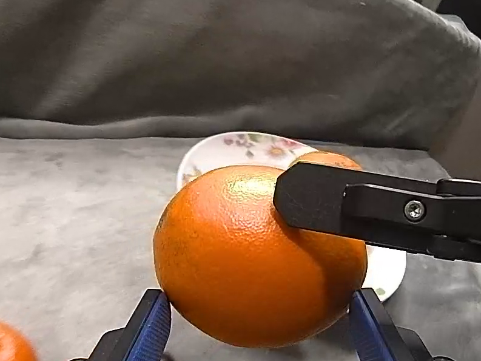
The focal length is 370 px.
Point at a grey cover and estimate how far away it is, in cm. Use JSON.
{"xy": [104, 4], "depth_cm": 23.7}
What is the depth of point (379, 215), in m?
0.089
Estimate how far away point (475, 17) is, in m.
1.415
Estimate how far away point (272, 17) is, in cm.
29.6
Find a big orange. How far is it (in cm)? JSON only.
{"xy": [252, 281], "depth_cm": 10.4}
